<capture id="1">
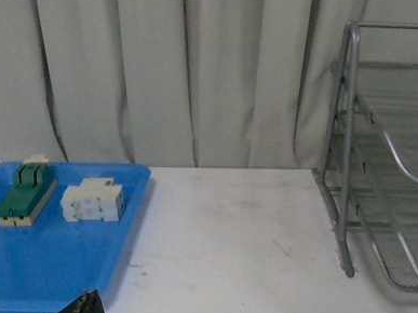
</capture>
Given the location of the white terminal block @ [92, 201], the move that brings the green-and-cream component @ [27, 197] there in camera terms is 9.5 centimetres to the right, 0.5 centimetres down and 1.0 centimetres back.
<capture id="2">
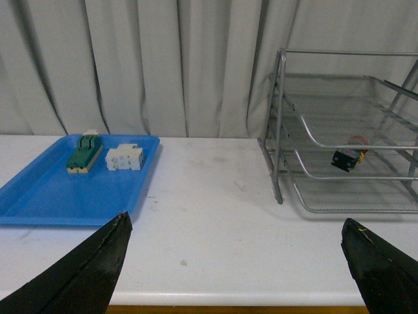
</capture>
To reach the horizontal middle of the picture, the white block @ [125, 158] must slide right.
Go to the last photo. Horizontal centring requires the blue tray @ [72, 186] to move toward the right.
